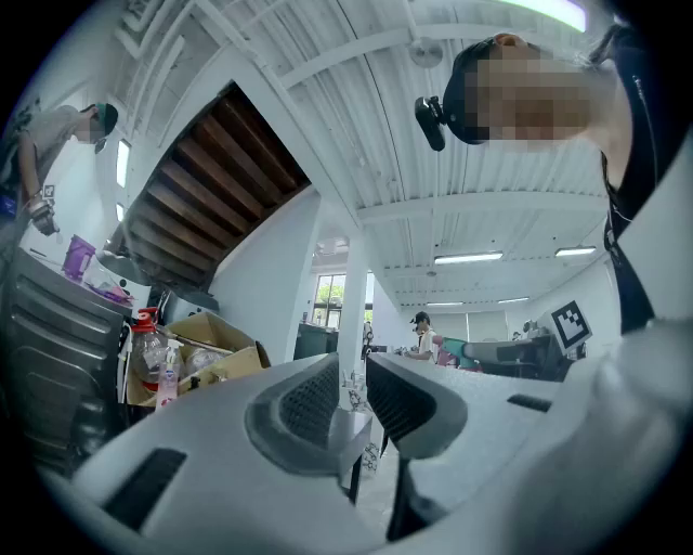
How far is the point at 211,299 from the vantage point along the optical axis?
1292mm

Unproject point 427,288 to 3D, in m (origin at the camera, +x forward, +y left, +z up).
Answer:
(4.491, -2.311, -0.365)

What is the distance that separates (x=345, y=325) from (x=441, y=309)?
14.852ft

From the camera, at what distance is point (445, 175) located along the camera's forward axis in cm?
148.1

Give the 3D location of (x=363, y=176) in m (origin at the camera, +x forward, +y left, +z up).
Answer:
(1.661, -0.171, 1.126)

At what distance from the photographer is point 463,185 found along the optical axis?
153.2cm

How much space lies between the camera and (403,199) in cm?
189.8

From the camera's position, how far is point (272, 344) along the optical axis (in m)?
1.167

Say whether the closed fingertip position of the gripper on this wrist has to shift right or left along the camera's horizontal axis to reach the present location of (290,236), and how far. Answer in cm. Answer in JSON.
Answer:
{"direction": "left", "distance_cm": 59.9}

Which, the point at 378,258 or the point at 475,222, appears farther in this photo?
the point at 378,258

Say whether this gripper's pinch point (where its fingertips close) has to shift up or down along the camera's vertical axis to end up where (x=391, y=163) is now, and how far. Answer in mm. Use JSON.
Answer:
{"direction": "up", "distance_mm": 1228}

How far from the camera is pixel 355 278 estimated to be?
2.094 m

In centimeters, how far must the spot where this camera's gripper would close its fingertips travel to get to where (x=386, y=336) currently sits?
555.9

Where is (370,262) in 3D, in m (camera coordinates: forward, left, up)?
(2.852, -0.403, 0.239)

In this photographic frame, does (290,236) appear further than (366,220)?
No

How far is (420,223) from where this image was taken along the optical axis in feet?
7.381

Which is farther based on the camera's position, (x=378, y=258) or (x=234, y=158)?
(x=378, y=258)

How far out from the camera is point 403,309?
5331 mm

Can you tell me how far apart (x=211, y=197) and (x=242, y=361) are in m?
1.670

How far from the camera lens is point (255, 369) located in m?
0.621

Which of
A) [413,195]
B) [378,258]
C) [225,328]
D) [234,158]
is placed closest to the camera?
[225,328]

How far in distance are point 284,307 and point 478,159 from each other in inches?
93.24

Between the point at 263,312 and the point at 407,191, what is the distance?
6.688 feet

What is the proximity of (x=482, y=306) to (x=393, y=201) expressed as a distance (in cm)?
507.9

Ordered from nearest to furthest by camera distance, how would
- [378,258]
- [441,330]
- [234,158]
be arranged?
1. [234,158]
2. [378,258]
3. [441,330]

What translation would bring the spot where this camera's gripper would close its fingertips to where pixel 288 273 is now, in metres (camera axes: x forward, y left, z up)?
(1.292, 0.536, 0.077)

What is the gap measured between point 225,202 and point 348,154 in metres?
1.393
